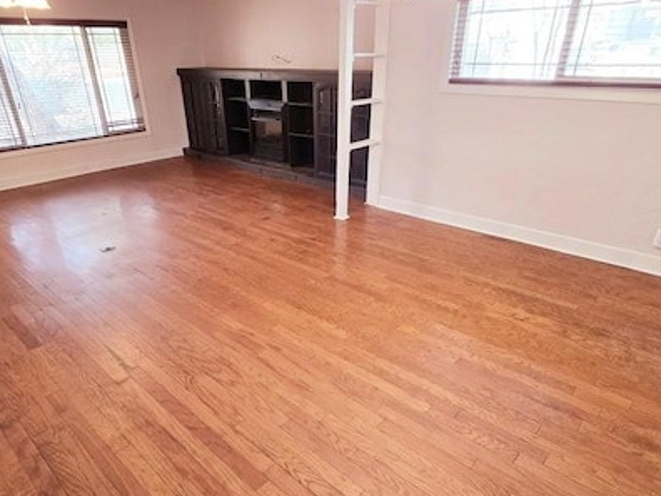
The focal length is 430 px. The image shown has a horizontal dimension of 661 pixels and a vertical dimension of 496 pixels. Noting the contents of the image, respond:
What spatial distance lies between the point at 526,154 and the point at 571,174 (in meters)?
0.37

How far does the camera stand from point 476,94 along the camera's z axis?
12.2ft

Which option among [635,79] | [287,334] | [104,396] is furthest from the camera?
[635,79]

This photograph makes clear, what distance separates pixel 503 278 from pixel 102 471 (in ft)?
9.01

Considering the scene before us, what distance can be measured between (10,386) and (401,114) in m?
3.68

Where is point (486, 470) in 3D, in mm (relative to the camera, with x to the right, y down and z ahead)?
(612, 879, 1645)

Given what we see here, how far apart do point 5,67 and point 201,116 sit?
237cm

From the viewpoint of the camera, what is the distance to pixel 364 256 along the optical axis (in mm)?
3513

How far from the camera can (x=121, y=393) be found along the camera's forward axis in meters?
1.99

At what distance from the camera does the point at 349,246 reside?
3701 millimetres

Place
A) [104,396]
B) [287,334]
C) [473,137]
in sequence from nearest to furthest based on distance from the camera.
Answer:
[104,396]
[287,334]
[473,137]

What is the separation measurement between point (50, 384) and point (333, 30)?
4668 mm

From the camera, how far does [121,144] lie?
6366mm

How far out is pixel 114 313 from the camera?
2672mm

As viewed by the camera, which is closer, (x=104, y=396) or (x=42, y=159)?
(x=104, y=396)

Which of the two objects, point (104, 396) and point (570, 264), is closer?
point (104, 396)

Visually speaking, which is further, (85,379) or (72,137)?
(72,137)

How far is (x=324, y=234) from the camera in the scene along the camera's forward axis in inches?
155

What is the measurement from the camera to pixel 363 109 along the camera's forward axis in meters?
4.66

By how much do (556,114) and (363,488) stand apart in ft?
9.97

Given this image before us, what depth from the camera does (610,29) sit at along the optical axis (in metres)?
3.09

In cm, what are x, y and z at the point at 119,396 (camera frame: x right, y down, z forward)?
(-101, 72, 197)

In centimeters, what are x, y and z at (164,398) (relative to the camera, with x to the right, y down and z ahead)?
(-79, 72, 197)
